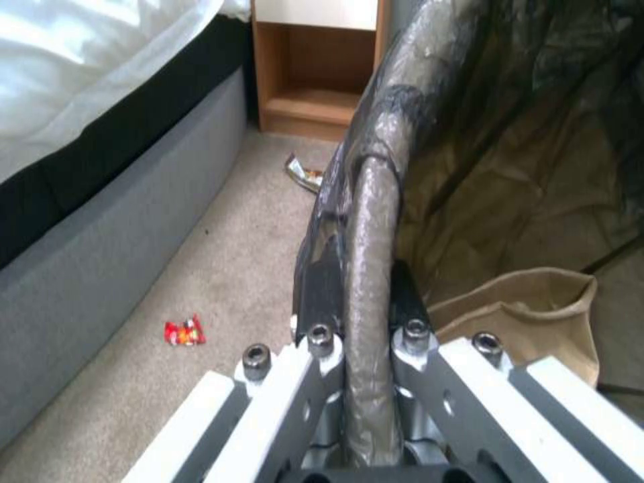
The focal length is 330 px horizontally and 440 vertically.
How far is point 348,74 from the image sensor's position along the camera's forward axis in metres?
1.234

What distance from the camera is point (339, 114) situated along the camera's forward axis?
112.6 cm

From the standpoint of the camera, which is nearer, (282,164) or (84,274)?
(84,274)

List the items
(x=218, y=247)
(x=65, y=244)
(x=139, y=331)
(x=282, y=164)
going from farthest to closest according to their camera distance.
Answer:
(x=282, y=164)
(x=218, y=247)
(x=139, y=331)
(x=65, y=244)

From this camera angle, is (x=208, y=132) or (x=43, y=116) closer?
(x=43, y=116)

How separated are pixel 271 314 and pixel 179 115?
0.392m

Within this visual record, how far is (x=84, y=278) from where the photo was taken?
0.544 meters

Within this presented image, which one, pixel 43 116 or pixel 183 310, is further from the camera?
pixel 183 310

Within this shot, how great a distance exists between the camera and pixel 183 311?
0.666m

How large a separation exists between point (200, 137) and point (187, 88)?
90mm

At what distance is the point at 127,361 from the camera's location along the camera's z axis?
590 mm

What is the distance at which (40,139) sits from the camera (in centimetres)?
42.0

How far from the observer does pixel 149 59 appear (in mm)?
557

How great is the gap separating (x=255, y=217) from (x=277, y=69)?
52.0 centimetres

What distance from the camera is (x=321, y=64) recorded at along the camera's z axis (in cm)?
124.6

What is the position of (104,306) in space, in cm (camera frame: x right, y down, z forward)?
(-39.0, 8.4, 59.5)

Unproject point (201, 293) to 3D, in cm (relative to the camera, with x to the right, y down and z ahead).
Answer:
(-24.9, 7.7, 69.7)

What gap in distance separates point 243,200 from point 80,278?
0.430 meters

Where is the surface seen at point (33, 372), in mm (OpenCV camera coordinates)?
(-433, 145, 495)

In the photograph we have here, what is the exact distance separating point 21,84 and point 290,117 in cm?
82.1

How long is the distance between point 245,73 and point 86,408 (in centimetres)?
81.0

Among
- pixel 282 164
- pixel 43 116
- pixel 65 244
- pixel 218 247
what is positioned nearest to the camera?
pixel 43 116

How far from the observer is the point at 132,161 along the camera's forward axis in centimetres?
62.9
